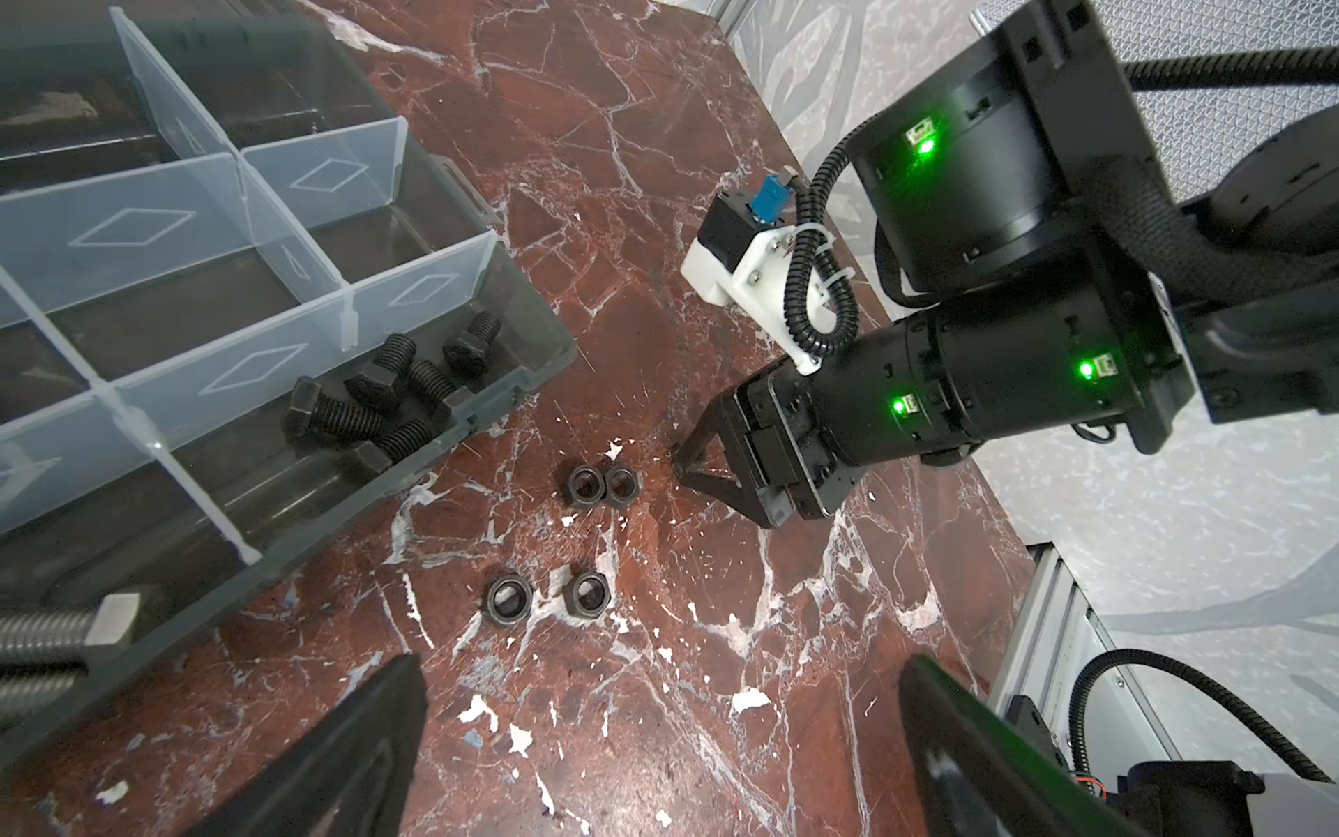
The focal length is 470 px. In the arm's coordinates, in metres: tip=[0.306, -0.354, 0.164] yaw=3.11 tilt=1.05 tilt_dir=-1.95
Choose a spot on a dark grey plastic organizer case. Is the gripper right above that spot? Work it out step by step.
Dark grey plastic organizer case: pixel (234, 222)
Spot straight below the gripper: (486, 689)
Offset right in the image ≈ -0.139 m
Offset up in the image ≈ 0.166 m
Image right, in the arm's axes = (cos(yaw), sin(yaw)) = (cos(3.11), sin(3.11)) = (-1.000, 0.032)
Image up, in the arm's axes = (-sin(yaw), cos(yaw)) = (-0.032, -1.000)
Move = offset right * image right + offset up * image up = -0.139 * (-1.000, 0.032) + 0.166 * (-0.032, -1.000) = (0.134, -0.170) m
New position = tip + move = (0.306, -0.354) + (0.134, -0.170) = (0.440, -0.524) m
Distance to move = sqrt(0.134^2 + (-0.170)^2) = 0.216 m
Lined up (within 0.02 m)? 0.216 >= 0.02, so no
